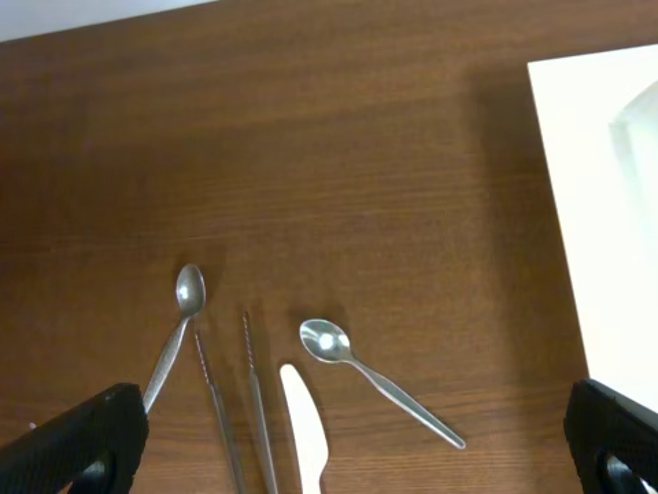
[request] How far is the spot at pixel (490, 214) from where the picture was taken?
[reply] 13.2 inches.
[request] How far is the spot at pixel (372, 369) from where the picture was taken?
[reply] 12.8 inches.
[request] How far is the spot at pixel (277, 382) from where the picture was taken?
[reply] 13.4 inches.
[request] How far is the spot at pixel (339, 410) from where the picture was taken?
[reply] 12.7 inches.
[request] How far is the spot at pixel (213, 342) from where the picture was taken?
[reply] 14.2 inches.
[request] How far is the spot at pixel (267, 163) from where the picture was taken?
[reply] 15.5 inches.
